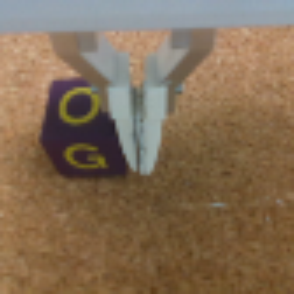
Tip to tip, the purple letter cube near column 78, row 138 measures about 4 cm.
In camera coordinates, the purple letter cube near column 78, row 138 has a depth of 15 cm.
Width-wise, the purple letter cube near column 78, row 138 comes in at 3 cm.
